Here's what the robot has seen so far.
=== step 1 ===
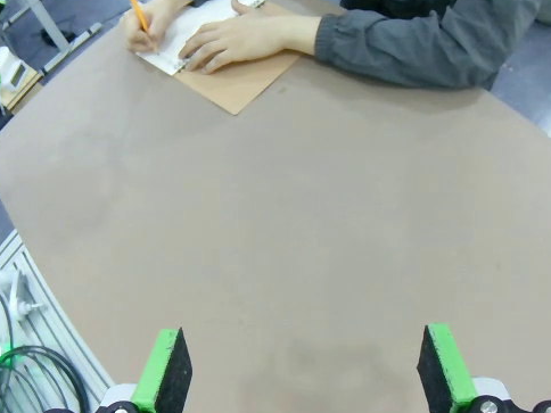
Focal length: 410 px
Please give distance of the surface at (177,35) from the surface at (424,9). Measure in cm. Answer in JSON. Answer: {"estimate_cm": 39.8}
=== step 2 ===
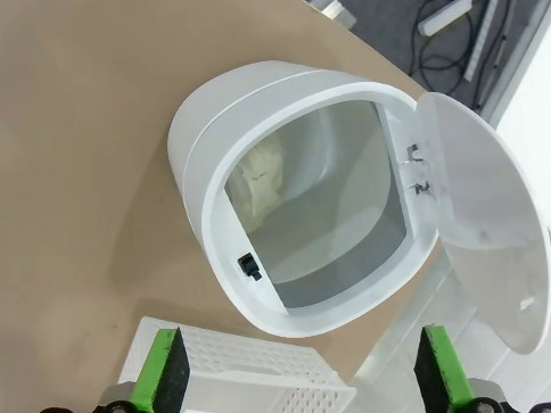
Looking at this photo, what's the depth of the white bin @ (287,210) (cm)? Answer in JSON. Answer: {"estimate_cm": 34.4}
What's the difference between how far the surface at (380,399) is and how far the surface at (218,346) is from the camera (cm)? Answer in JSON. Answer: {"estimate_cm": 118.7}
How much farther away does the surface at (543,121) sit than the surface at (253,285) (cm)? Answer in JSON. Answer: {"estimate_cm": 23.7}
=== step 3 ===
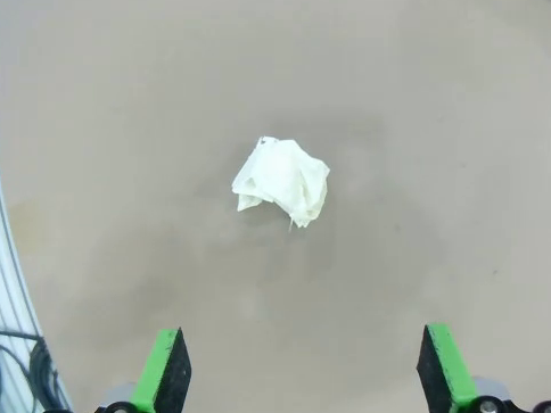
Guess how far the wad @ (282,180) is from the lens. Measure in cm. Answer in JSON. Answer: {"estimate_cm": 26.8}
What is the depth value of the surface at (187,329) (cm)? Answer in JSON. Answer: {"estimate_cm": 30.9}
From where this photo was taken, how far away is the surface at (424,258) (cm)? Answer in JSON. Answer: {"estimate_cm": 29.3}
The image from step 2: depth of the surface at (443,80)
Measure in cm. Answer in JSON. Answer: {"estimate_cm": 142.3}
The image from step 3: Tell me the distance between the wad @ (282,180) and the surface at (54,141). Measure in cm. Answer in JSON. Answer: {"estimate_cm": 19.4}
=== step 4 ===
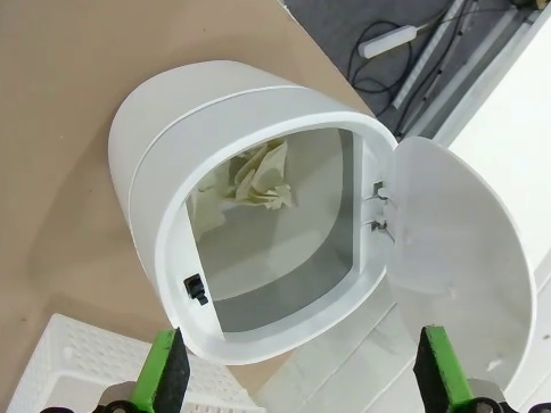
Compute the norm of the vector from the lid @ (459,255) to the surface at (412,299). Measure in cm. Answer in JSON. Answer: {"estimate_cm": 5.9}
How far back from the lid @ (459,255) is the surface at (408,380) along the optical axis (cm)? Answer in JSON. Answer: {"estimate_cm": 113.4}
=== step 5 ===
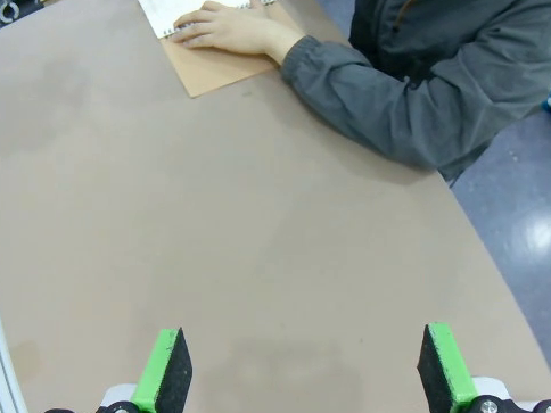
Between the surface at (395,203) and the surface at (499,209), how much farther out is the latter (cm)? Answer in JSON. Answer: {"estimate_cm": 101.9}
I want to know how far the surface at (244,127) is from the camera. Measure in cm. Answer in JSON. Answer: {"estimate_cm": 53.3}
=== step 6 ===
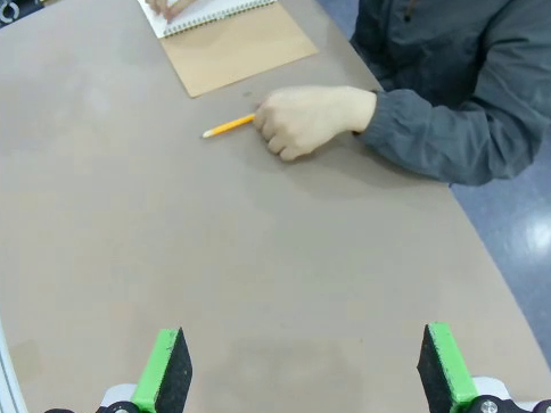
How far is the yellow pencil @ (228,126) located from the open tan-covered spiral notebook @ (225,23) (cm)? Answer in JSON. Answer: {"estimate_cm": 20.7}
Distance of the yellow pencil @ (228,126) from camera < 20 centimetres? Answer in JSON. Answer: {"estimate": false}
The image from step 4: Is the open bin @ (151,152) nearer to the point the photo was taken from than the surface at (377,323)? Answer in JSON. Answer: {"estimate": true}
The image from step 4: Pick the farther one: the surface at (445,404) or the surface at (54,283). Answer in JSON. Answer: {"estimate": "surface at (54,283)"}
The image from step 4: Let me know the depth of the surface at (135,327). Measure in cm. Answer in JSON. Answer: {"estimate_cm": 33.7}
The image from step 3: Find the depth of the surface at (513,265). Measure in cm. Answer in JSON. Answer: {"estimate_cm": 28.8}
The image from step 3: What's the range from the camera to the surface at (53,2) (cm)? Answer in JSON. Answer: {"estimate_cm": 29.9}
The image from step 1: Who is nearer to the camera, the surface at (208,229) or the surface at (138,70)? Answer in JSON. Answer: {"estimate": "surface at (208,229)"}
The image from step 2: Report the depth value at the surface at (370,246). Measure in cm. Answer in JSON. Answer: {"estimate_cm": 26.8}
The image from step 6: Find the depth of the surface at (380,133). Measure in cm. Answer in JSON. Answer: {"estimate_cm": 47.8}
